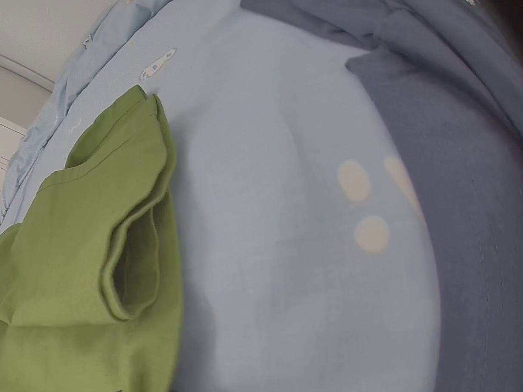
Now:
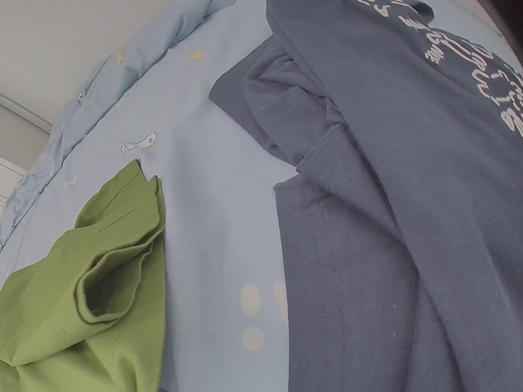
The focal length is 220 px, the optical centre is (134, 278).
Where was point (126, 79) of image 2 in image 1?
[138, 17]
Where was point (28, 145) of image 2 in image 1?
[32, 105]
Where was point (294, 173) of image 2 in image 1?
[367, 51]
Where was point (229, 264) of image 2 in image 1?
[310, 138]
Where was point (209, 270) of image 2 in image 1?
[280, 149]
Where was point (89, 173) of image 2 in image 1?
[97, 106]
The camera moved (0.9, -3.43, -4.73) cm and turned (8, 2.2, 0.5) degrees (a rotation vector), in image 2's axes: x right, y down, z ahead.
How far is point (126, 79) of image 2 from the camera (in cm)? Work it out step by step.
Match in image 1: (138, 17)
Lens distortion: too large to triangulate
Estimated depth ≈ 41.3 cm
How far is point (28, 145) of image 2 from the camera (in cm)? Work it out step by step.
Match in image 1: (32, 105)
Lens distortion: too large to triangulate
Estimated depth ≈ 130.1 cm
